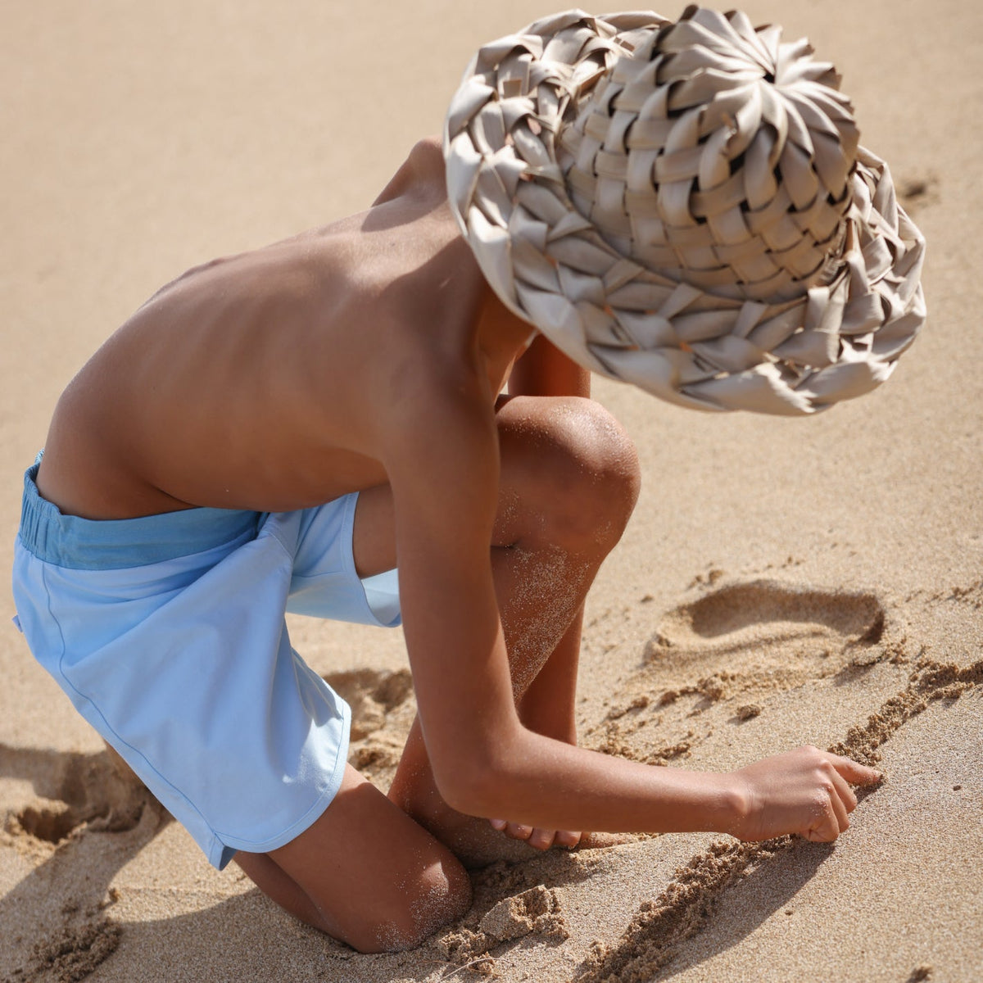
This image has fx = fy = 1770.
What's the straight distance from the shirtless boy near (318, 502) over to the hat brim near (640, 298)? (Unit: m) approximately 0.41 metres
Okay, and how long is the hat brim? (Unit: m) approximately 0.33 metres
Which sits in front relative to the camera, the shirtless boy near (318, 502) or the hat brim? the hat brim
